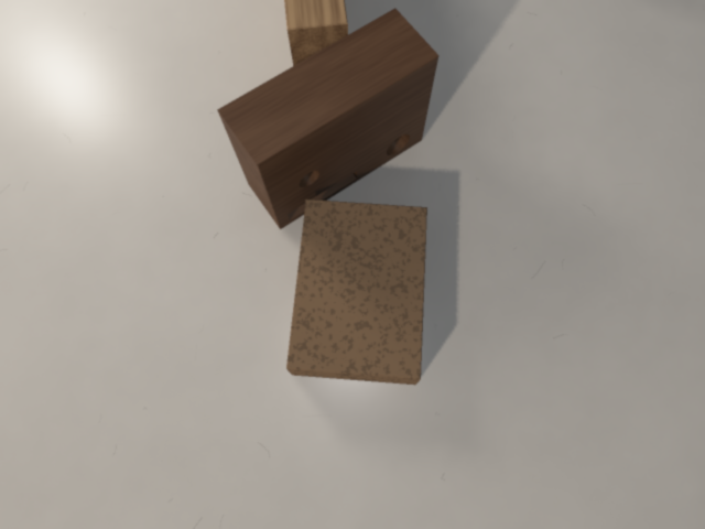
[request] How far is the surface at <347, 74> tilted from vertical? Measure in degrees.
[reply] 90
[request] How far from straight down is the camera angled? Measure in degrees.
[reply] 19
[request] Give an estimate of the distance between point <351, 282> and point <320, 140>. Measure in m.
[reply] 0.098
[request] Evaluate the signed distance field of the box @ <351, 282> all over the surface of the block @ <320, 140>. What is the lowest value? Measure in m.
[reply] 0.005
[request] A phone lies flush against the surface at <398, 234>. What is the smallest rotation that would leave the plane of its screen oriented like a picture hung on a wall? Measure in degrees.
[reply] 90
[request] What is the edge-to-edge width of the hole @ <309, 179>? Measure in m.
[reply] 0.017
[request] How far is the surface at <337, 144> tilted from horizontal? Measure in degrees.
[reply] 90
